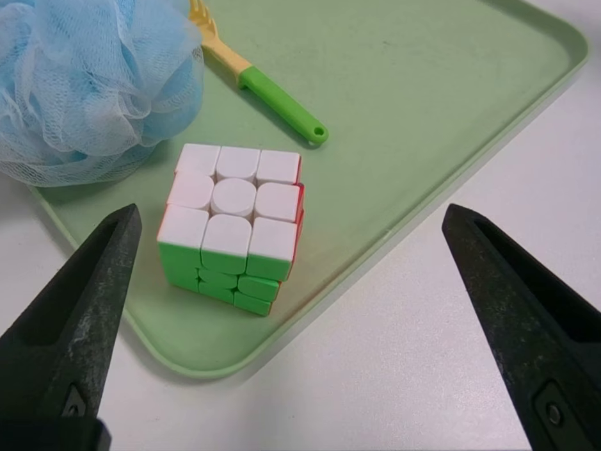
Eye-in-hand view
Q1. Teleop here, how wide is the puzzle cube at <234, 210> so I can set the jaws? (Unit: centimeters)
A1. It measures about 5.7 cm.

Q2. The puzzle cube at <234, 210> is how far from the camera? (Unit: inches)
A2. 6.8 in or so.

